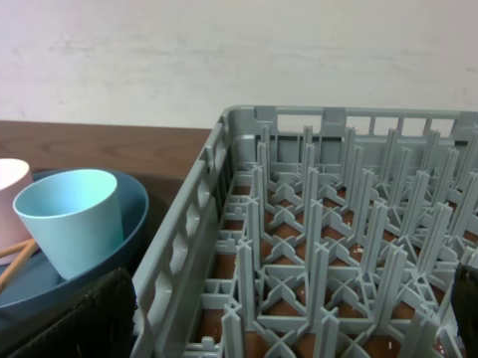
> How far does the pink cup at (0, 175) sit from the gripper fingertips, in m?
approximately 0.355m
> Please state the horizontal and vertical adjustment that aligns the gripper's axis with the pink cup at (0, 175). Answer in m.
0.280m to the left, 0.057m down
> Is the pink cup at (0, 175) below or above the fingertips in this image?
above
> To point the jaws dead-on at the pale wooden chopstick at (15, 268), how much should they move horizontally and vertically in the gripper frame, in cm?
21.2cm to the left, 9.7cm down
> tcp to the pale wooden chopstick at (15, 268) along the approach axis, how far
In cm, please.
approximately 12.4cm
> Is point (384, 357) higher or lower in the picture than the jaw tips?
lower
